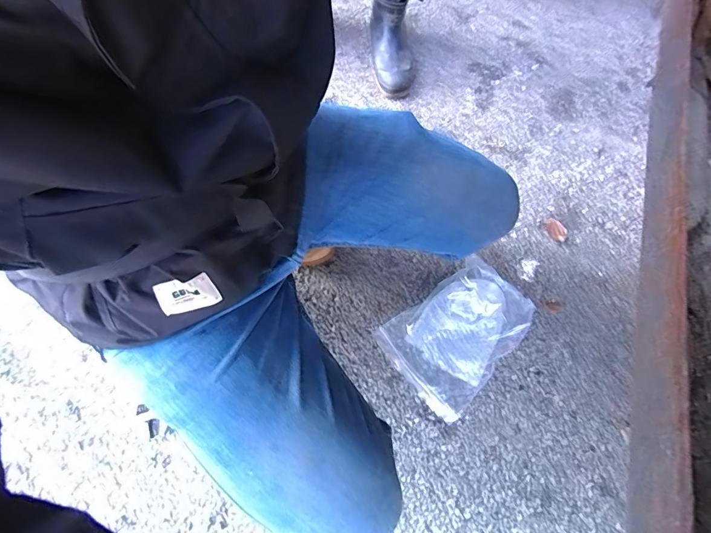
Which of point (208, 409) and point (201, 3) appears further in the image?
point (208, 409)

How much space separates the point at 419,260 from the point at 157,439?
0.550 metres

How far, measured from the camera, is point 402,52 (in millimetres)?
876

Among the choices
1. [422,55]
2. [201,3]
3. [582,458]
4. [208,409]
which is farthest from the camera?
[422,55]

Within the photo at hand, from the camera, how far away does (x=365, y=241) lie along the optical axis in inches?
20.41

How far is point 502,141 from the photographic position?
32.97 inches

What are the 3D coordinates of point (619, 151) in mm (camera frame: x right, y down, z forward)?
(566, -248, 820)

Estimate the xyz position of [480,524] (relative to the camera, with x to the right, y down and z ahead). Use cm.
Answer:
(19.2, 39.4, 58.3)

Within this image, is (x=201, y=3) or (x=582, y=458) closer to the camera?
(x=201, y=3)

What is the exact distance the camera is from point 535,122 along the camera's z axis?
2.801 feet

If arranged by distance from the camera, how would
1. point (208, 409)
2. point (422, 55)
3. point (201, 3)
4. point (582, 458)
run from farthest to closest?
1. point (422, 55)
2. point (582, 458)
3. point (208, 409)
4. point (201, 3)

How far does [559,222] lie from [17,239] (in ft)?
2.653

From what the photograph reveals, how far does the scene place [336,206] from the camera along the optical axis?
1.544ft

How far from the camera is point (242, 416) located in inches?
14.18

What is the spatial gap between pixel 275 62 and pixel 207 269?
0.565 ft

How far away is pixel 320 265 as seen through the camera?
740mm

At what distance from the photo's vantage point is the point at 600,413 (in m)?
0.637

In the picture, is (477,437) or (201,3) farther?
(477,437)

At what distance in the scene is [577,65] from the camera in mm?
914

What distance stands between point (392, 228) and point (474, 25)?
2.536 ft

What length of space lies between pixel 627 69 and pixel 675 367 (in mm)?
1027

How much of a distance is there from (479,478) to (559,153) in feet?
2.185

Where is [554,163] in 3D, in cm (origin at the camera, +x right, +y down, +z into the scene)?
(42.5, -22.0, 81.4)
